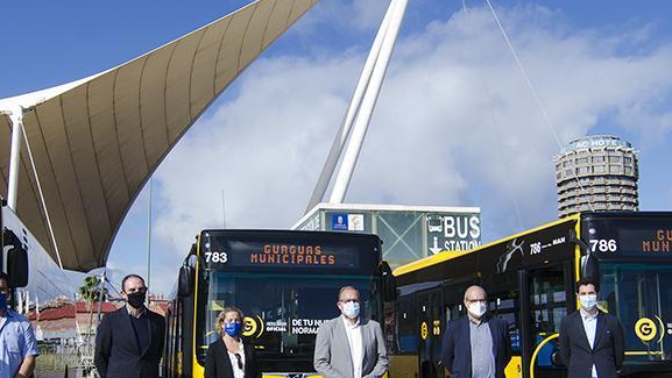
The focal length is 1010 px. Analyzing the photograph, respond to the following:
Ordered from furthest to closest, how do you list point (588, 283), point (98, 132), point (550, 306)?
point (98, 132)
point (550, 306)
point (588, 283)

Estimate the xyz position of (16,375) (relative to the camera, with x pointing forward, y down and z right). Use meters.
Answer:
(6.64, 1.24, -2.13)

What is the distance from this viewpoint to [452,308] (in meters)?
14.9

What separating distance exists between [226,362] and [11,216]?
129 inches

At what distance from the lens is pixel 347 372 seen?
797cm

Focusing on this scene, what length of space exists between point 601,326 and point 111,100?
95.2 ft

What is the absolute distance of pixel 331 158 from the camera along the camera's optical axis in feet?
126

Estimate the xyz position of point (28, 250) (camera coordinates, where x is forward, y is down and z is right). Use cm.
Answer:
(1064, 66, -326)

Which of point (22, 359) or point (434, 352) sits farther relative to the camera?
point (434, 352)

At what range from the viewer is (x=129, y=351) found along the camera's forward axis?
696 centimetres

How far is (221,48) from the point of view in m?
34.9

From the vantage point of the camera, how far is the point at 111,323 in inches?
274

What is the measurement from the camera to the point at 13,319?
22.4 ft

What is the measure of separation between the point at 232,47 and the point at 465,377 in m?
28.4

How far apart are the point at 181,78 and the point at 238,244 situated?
24.1m

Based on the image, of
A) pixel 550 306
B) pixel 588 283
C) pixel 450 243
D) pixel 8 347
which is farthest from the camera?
pixel 450 243

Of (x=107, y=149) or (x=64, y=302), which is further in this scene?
(x=107, y=149)

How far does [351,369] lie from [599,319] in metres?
2.00

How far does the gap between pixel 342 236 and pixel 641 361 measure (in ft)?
13.6

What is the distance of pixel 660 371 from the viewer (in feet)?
31.3

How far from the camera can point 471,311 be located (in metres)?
8.40

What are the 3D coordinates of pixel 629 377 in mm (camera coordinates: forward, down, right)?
(9491, 1777, 2760)

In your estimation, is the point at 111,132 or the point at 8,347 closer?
the point at 8,347
